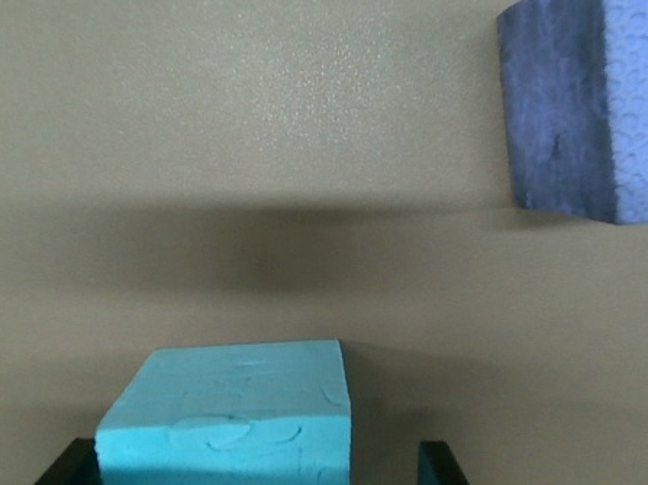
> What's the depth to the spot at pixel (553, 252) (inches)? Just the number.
7.3
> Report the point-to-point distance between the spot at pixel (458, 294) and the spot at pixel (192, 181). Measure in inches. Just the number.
3.7
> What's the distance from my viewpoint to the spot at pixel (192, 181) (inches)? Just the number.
6.9
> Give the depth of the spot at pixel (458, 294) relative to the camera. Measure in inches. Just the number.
7.3
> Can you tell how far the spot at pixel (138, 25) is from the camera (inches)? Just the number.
6.6
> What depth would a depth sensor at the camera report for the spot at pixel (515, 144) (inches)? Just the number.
6.8
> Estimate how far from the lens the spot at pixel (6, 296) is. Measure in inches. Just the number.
7.0
